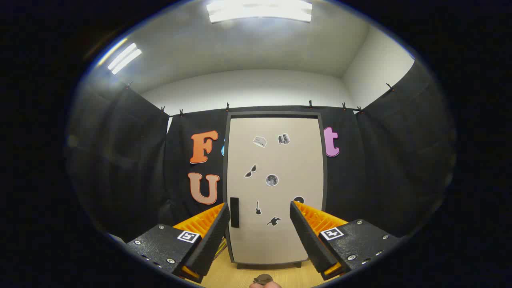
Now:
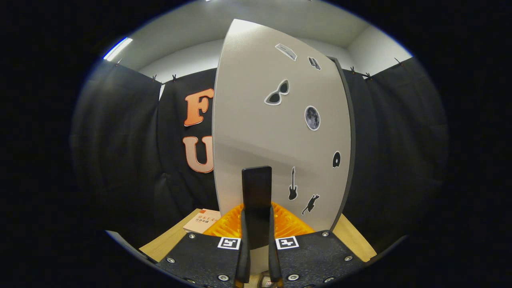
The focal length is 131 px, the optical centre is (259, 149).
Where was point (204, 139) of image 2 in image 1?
[207, 177]
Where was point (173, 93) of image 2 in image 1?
[180, 128]
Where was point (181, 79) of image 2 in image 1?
[188, 115]
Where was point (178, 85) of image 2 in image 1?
[184, 120]
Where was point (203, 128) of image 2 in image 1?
[207, 167]
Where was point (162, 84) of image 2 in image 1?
[170, 116]
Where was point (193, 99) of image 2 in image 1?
[199, 139]
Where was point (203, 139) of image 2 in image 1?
[207, 177]
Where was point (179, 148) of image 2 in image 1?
[183, 180]
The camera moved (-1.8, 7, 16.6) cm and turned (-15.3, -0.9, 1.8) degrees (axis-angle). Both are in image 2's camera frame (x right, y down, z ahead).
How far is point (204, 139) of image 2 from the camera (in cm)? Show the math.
Match in image 1: (207, 177)
Lens distortion: too large to triangulate
Depth by eye ≈ 83.0 cm
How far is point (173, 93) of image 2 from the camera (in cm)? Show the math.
Match in image 1: (180, 128)
Lens distortion: too large to triangulate
Depth by eye ≈ 89.3 cm
